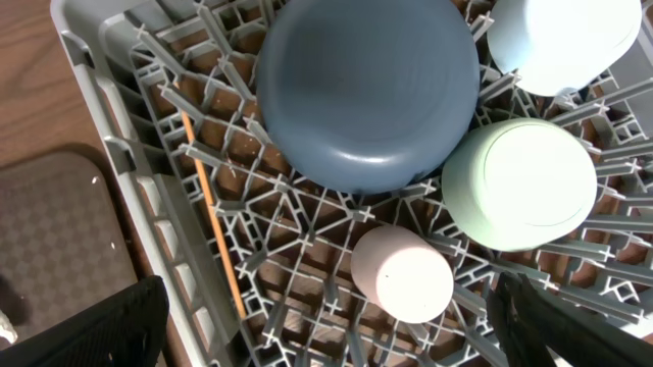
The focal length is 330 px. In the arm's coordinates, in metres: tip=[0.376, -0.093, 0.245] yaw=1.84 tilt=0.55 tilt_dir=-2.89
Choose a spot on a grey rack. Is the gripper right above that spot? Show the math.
Grey rack: pixel (318, 219)
Where the gripper would land: (322, 245)
Gap right in the image ≈ -0.003 m
Gap up in the image ≈ 0.027 m
Image right, in the arm's axes = (cos(yaw), sin(yaw)) = (cos(1.84), sin(1.84)) = (-0.266, 0.964)
Image up, in the arm's axes = (-sin(yaw), cos(yaw)) = (-0.964, -0.266)
Move = gap right · image right + gap up · image up = -0.003 · (-0.266, 0.964) + 0.027 · (-0.964, -0.266) = (-0.025, -0.010) m
Goal = tip + move = (0.376, -0.093) + (-0.025, -0.010) = (0.351, -0.103) m
Distance to move = √((-0.025)² + (-0.010)²) = 0.027 m
Lined up (within 0.02 m)? 0.027 ≥ 0.02, so no
